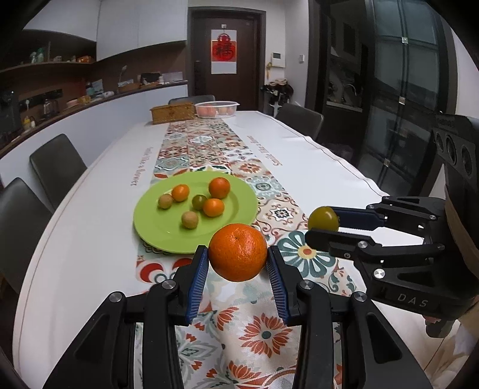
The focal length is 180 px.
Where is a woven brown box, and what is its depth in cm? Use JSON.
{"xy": [172, 112], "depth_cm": 91.4}
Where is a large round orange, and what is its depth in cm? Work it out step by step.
Pixel: (237, 252)
Edges: (208, 251), (267, 253)
Apparent size = √((267 − 208)² + (253 − 251)²) = 59 px
Physical size ≈ 3.8 cm
Depth = focal length × physical size ÷ apparent size = 180 × 3.8 ÷ 59 = 11.6 cm
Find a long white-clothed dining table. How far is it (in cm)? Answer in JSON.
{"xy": [314, 159], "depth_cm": 52.9}
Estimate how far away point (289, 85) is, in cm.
187.9
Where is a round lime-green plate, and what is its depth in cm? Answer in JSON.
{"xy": [156, 221], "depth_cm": 28.8}
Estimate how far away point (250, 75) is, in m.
2.050
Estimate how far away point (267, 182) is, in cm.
40.8
